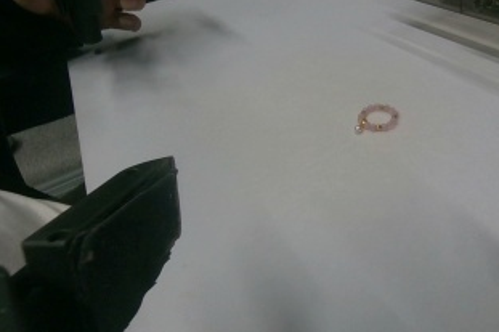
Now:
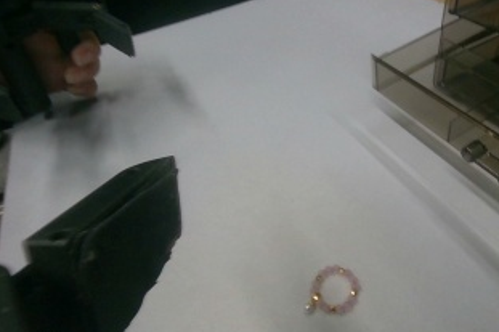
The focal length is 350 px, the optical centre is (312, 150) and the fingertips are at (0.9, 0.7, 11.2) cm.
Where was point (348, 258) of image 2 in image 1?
[386, 100]
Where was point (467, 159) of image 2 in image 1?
[479, 12]
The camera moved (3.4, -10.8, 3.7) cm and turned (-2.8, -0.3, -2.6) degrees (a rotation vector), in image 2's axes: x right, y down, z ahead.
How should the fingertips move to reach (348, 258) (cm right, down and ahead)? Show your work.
Same point in image 1: (386, 100)
Lens distortion: small
Corrected for the turn = (386, 100) rotated by (2.8, 0.3, 2.6) degrees = (391, 86)
Shift in y = 86 - 258 = -172 px
Pixels from centre = 86 - 150 = -64 px
Depth = (focal length · move down - pixels from centre · move ahead) / shift = (350 · (-10.8) - (-64) · 3.7) / (-172) = (-3780 - (-236.8)) / (-172) = -3543.2 / (-172) = 20.6 cm
Right of the camera = (x - centre x) · depth / focal length = (348 - 312) · 20.6 / 350 = 2.1 cm
Down from the camera = (y - centre y) · depth / focal length = (258 - 150) · 20.6 / 350 = 6.4 cm
Offset = (right, down, depth) - fingertips = (2.1, 6.4, 20.6) - (0.9, 0.7, 11.2) = (1.2, 5.7, 9.4) cm
Would the fingertips close on that exact spot? no
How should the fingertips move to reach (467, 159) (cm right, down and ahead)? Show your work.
Same point in image 1: (479, 12)
Lens distortion: small
Corrected for the turn = (479, 12) rotated by (2.8, 0.3, 2.6) degrees = (491, -1)
Shift in y = -1 - 159 = -160 px
Pixels from centre = -1 - 150 = -151 px
Depth = (focal length · move down - pixels from centre · move ahead) / shift = (350 · (-10.8) - (-151) · 3.7) / (-160) = (-3780 - (-558.7)) / (-160) = -3221.3 / (-160) = 20.1 cm
Right of the camera = (x - centre x) · depth / focal length = (467 - 312) · 20.1 / 350 = 8.9 cm
Down from the camera = (y - centre y) · depth / focal length = (159 - 150) · 20.1 / 350 = 0.5 cm
Offset = (right, down, depth) - fingertips = (8.9, 0.5, 20.1) - (0.9, 0.7, 11.2) = (8.0, -0.2, 8.9) cm
Would the fingertips close on that exact spot? no
